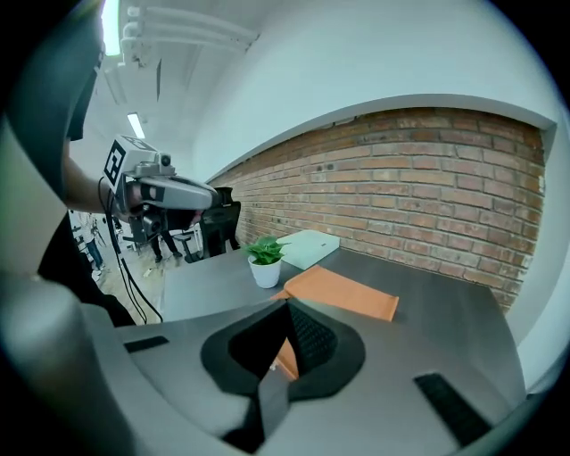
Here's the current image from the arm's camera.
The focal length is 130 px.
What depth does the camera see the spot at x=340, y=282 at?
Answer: About 13.3in
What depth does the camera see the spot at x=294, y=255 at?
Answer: About 22.5in
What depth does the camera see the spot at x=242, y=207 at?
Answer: About 64.0in
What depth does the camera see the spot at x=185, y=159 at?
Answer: About 123.5in
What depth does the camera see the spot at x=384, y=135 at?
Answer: About 18.1in
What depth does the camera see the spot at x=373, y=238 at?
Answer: About 23.9in
